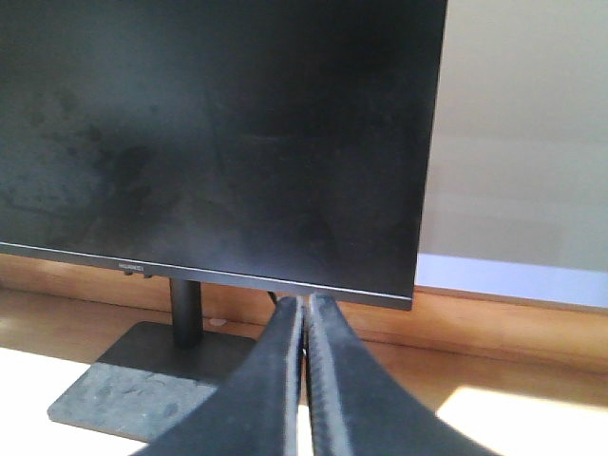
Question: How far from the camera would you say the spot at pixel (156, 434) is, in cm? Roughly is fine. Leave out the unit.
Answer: 47

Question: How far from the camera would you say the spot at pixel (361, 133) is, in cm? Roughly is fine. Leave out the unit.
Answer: 38

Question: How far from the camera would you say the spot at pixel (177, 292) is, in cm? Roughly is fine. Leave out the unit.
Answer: 58

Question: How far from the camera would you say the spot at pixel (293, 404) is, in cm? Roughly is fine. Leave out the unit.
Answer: 7

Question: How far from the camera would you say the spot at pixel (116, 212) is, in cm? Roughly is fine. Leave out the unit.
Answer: 45

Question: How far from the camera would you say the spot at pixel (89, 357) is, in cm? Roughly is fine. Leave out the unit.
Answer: 59

